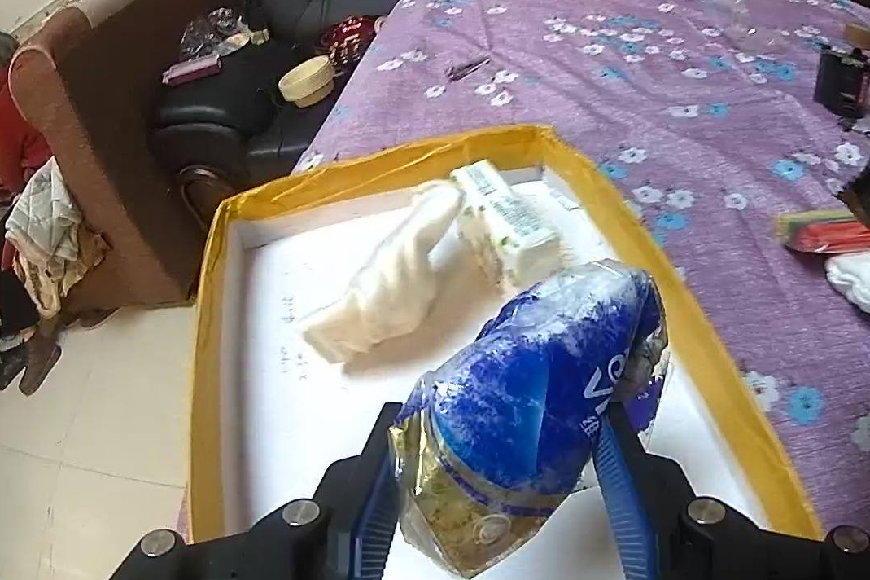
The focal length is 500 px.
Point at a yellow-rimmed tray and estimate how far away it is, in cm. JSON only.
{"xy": [213, 323], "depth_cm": 23.2}
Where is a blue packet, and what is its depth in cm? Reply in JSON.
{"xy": [547, 388], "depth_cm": 10.4}
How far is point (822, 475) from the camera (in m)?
0.197
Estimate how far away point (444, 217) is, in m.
0.226
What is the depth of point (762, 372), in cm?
23.8
